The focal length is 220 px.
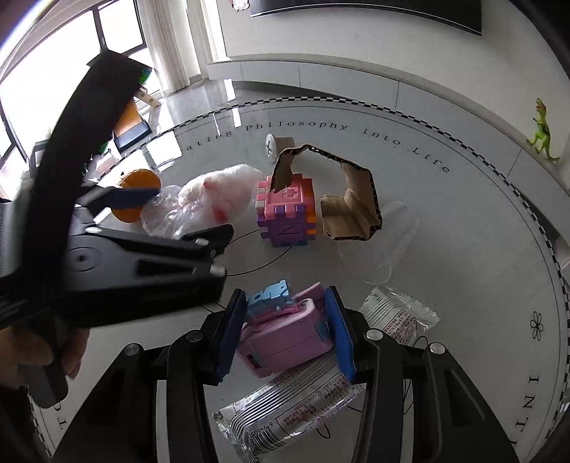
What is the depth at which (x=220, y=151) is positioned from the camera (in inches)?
10.38

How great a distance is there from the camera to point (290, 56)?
1170mm

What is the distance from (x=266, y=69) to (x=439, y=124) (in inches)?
48.80

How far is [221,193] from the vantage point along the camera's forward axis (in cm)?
15.1

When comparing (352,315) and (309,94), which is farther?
(309,94)

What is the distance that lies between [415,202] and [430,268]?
73mm

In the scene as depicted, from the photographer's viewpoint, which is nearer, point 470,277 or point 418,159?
point 470,277

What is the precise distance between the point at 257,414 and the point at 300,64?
1526 millimetres

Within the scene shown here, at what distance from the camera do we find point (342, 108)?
12.68 inches

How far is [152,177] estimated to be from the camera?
199 mm

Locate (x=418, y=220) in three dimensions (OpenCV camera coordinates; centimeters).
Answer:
(12.1, -1.9, 17.3)

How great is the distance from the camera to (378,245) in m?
0.162

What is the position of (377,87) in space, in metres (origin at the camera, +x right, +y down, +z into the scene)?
(0.462, -0.778, 0.838)

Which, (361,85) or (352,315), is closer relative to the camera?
(352,315)

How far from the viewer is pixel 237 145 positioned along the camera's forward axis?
0.269 meters

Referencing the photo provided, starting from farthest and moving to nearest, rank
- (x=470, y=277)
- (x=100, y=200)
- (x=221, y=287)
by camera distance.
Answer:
(x=470, y=277) > (x=100, y=200) > (x=221, y=287)

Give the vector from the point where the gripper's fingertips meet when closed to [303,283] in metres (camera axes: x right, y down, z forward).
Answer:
(0.011, -0.007, 0.021)

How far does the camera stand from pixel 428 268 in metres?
0.145

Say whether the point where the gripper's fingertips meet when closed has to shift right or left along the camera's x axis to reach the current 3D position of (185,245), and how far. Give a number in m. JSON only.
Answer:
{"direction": "left", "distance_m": 0.050}

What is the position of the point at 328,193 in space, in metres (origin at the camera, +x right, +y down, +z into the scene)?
(0.040, -0.043, 0.199)

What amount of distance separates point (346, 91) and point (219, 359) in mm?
1326

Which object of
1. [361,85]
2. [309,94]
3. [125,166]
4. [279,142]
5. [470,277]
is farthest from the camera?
[309,94]

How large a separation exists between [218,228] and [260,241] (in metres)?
0.043

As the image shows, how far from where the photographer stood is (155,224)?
14.9 cm

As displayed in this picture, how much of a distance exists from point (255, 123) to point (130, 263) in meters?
0.306

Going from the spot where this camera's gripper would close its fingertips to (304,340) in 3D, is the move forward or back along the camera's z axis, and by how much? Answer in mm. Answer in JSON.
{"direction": "back", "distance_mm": 34}

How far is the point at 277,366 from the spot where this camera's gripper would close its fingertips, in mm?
42
